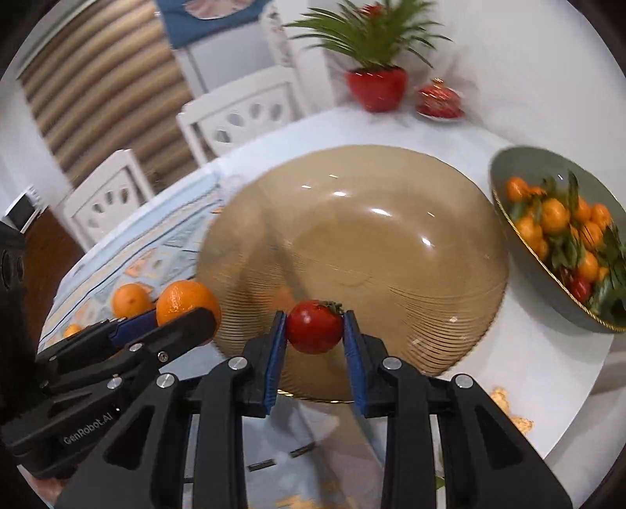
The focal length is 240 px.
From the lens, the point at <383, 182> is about 27.3cm away.
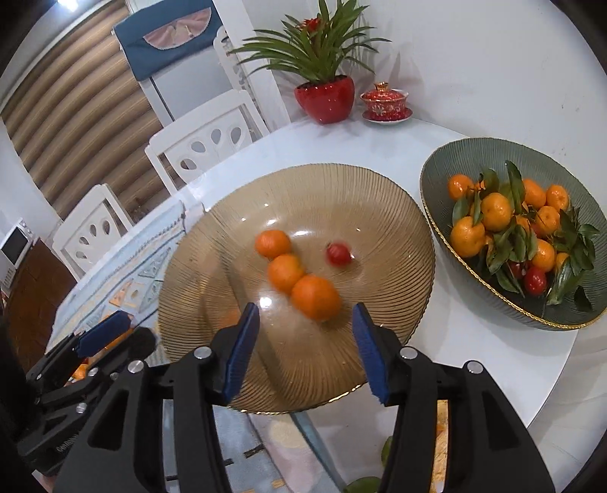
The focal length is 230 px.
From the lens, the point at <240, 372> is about 7.7cm away.
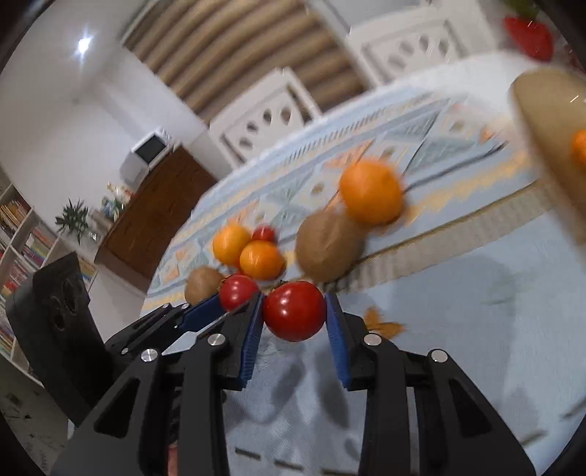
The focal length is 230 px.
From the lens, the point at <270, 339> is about 19.4cm away.
